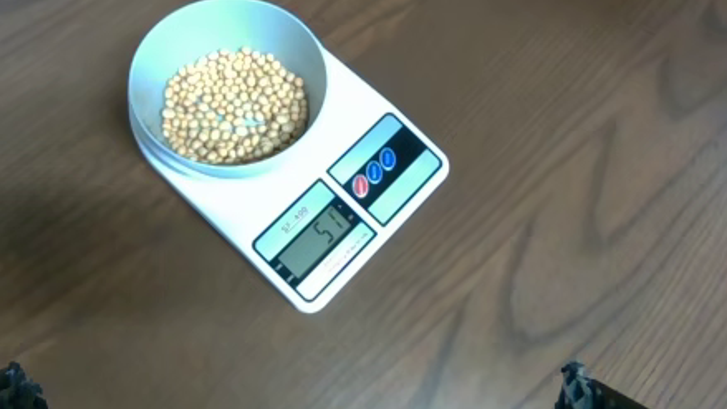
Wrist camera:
Prompt: Along the viewing direction, how far away is the spot at pixel x=558, y=214?
Response: 16.2 inches.

Prompt: Along the viewing direction, how far away is the spot at pixel x=111, y=252?
Response: 13.8 inches.

Prompt: Along the viewing direction, how far away is the spot at pixel x=328, y=196?
Response: 14.5 inches.

Prompt: Along the viewing direction, how far away is the spot at pixel x=178, y=285?
Response: 13.8 inches.

